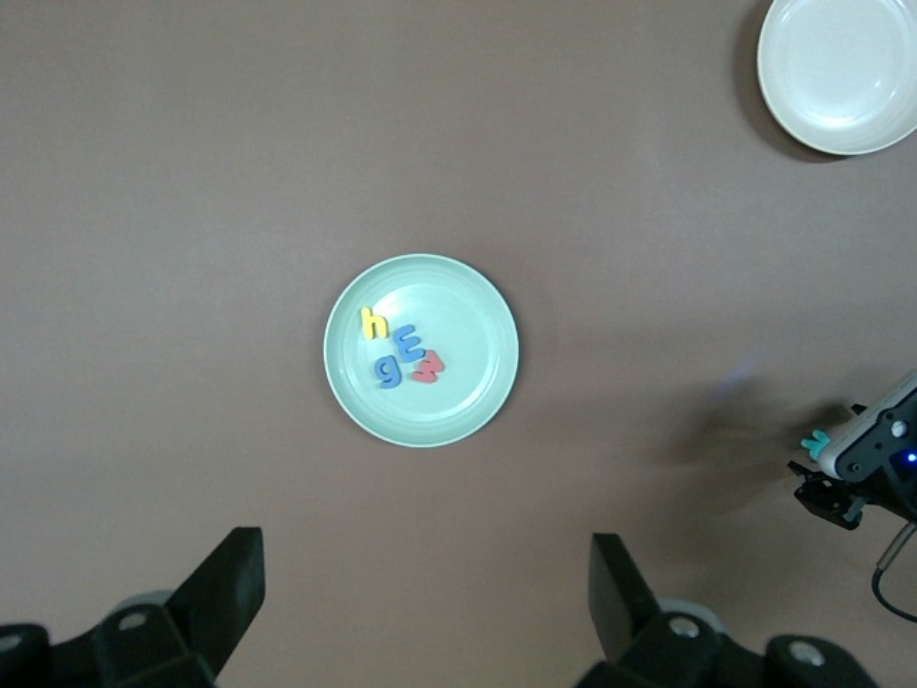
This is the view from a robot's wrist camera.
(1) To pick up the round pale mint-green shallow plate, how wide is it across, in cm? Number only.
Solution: 20
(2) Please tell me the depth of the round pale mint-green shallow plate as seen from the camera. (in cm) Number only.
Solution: 59
